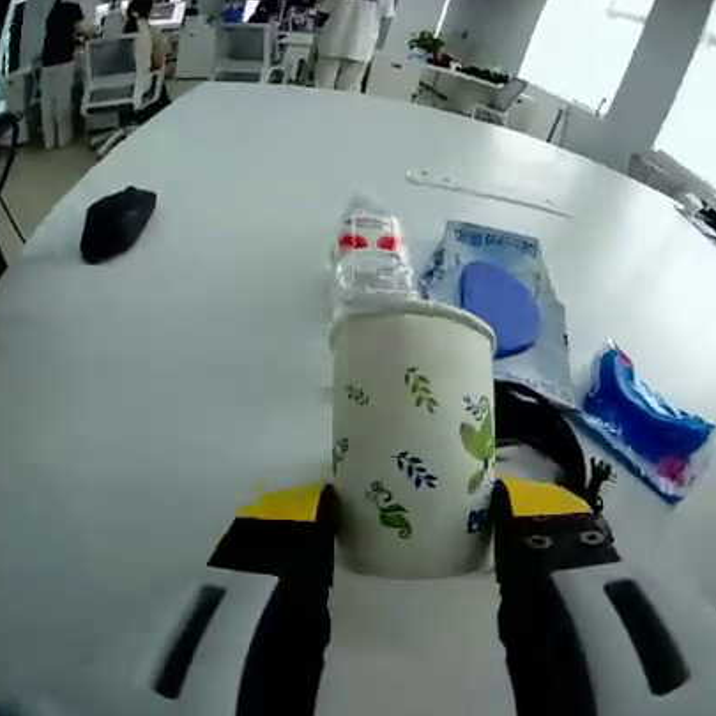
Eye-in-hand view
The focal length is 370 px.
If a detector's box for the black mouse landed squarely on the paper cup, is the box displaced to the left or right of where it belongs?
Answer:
right
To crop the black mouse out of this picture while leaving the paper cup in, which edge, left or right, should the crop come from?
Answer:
left
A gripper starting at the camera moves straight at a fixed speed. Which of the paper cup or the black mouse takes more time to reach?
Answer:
the black mouse
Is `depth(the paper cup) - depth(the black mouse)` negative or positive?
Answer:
negative
